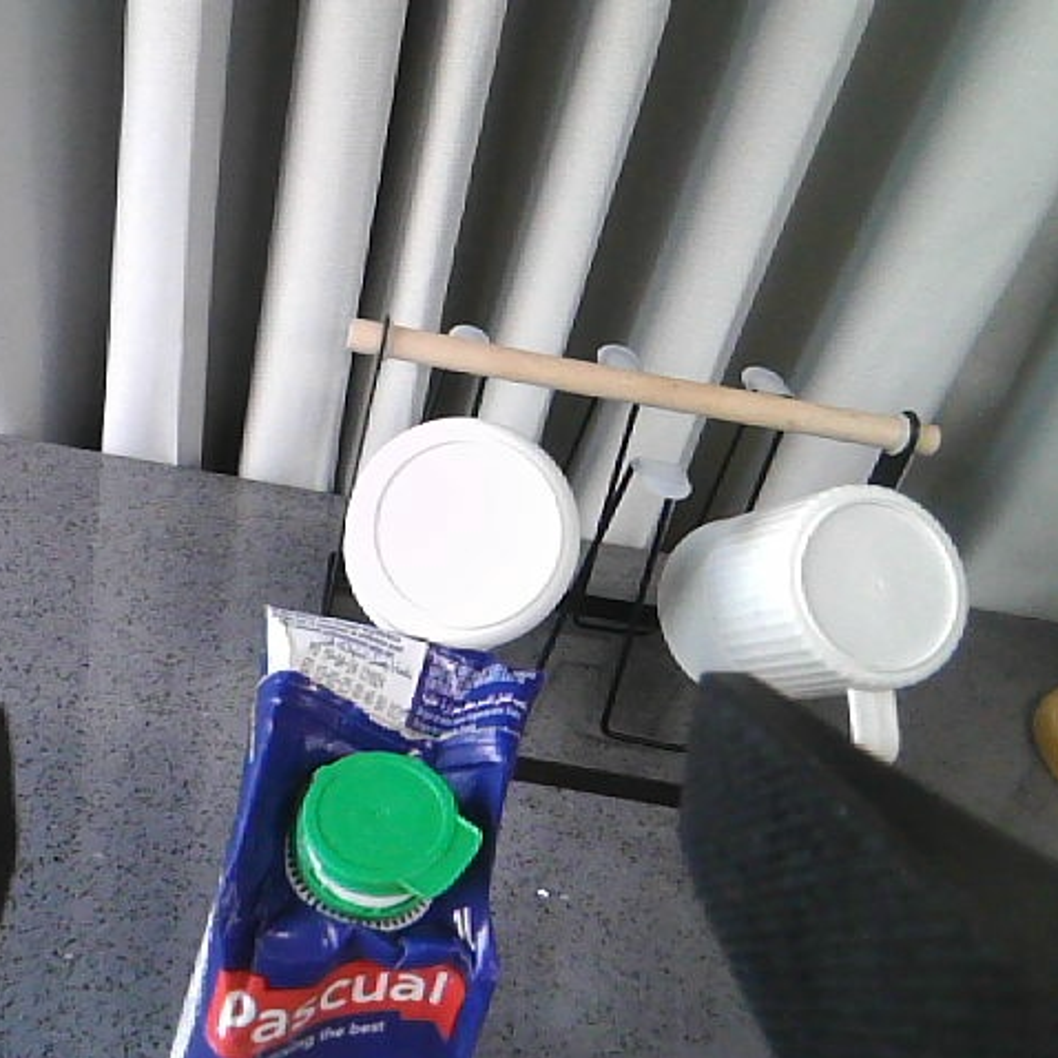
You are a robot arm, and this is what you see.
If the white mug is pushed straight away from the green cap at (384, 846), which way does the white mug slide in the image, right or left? right
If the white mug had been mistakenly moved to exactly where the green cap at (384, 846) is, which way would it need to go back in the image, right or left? right
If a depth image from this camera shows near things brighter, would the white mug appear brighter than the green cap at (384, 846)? no
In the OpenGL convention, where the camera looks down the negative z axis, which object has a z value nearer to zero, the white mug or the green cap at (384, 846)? the green cap
